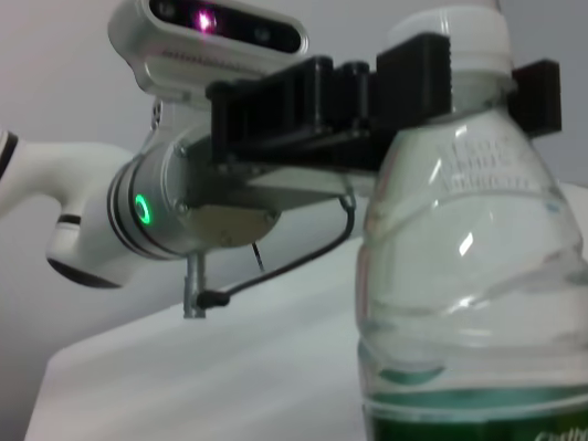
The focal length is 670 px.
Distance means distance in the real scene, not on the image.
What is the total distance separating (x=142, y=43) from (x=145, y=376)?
39.9cm

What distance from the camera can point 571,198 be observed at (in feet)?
2.32

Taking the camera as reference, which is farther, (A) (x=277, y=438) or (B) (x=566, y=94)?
(B) (x=566, y=94)

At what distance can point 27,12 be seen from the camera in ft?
2.27

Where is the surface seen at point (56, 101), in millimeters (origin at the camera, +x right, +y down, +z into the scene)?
(-248, -125, 715)

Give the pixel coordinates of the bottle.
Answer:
(478, 283)

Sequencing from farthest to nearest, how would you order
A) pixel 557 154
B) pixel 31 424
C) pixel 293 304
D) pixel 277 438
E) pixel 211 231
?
pixel 557 154 > pixel 293 304 > pixel 31 424 > pixel 277 438 > pixel 211 231

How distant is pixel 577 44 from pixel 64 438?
0.59 metres

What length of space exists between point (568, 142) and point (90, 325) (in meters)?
0.57

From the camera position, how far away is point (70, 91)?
2.353 feet

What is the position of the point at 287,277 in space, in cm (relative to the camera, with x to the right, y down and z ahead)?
(-0.7, 6.2, 72.6)

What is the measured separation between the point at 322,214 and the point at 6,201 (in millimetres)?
473

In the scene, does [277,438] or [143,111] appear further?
[143,111]

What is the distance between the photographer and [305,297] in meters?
0.66

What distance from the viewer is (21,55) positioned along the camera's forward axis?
2.289 feet

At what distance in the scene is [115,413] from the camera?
54.7cm

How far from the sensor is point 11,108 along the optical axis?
70.4 centimetres

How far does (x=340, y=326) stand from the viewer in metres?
0.57
